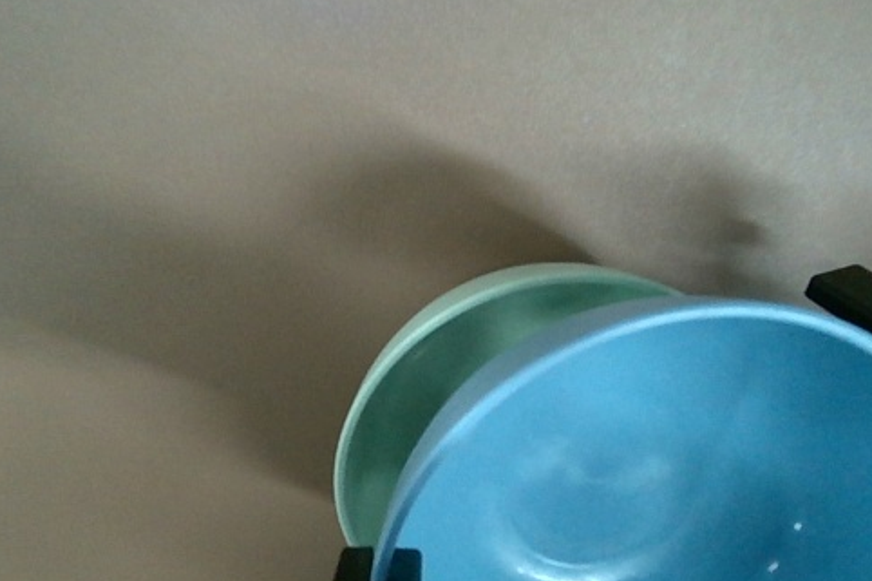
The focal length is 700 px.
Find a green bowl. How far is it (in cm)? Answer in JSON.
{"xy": [427, 382], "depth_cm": 21.5}
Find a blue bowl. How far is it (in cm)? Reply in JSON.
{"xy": [690, 525], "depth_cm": 18.9}
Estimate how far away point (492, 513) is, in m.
0.19
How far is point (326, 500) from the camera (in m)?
0.27
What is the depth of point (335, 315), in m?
0.24
